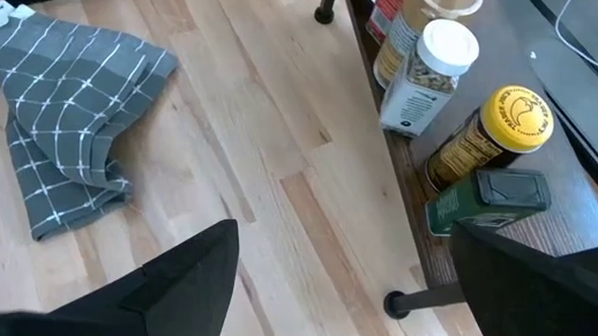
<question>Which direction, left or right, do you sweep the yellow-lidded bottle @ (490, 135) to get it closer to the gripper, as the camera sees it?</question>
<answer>left</answer>
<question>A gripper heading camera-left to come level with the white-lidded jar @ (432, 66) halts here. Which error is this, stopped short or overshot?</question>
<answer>overshot</answer>
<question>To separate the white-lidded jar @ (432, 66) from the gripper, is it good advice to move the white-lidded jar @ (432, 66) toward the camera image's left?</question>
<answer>no</answer>
